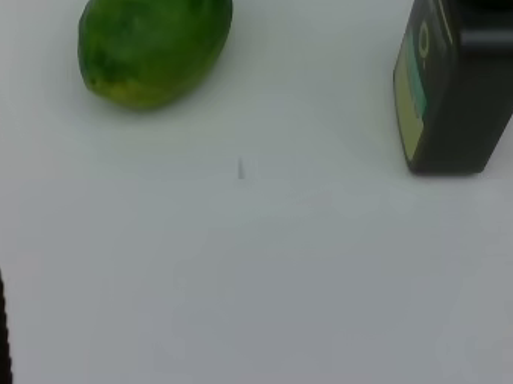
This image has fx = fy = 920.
left/right shift for the green fruit @ x=155, y=25 - 39 millimetres to the left
the green fruit @ x=155, y=25 approach depth from the fingertips - 265 millimetres
